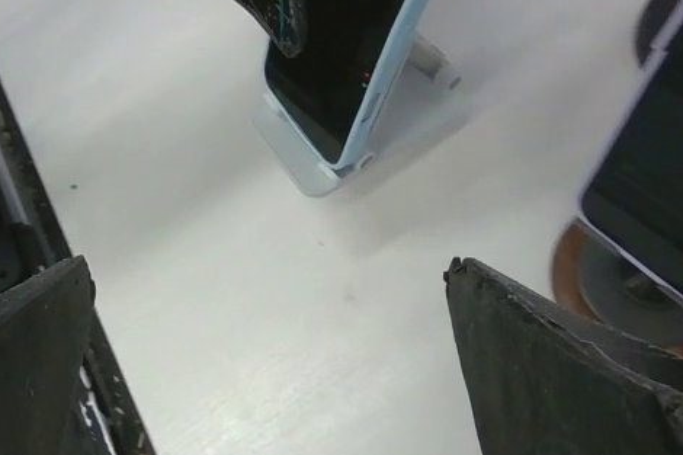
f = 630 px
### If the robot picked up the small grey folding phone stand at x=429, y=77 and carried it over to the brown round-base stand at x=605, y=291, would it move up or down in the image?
Down

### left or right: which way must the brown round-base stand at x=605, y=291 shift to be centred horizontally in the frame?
Left

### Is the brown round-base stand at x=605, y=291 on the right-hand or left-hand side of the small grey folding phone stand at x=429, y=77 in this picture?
Right

